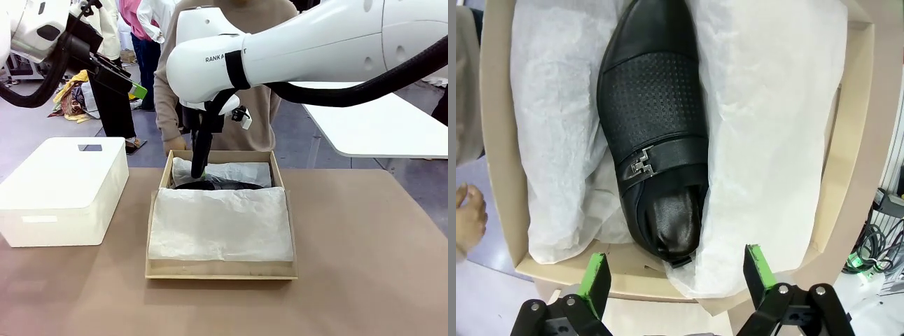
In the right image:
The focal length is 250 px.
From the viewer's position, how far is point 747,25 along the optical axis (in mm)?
160

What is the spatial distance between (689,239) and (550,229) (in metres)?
0.155

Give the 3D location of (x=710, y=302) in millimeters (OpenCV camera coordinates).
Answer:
(33, 140, 251)

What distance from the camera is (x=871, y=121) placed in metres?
0.301

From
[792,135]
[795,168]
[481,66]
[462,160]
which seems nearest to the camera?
[481,66]

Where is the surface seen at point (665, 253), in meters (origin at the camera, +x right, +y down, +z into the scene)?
(-0.015, 0.084, 0.260)

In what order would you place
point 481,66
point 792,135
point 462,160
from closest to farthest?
point 481,66, point 792,135, point 462,160

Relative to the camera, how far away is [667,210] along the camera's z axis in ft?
0.768

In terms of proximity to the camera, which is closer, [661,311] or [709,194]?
[709,194]

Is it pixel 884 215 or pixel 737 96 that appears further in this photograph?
pixel 884 215

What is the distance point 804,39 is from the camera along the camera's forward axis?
0.194m

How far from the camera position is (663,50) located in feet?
0.658

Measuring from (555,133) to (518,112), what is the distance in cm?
4.9

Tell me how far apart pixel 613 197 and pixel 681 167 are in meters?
0.149

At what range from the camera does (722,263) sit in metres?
0.237

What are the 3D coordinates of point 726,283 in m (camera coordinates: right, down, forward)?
(0.049, 0.117, 0.251)

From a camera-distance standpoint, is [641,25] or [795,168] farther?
[795,168]

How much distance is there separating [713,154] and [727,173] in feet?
0.065

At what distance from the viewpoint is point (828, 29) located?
204mm

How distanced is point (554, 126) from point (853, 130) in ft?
1.136

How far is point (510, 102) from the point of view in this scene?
217 mm

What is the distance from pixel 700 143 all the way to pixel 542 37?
178mm

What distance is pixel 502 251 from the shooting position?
5.118 feet
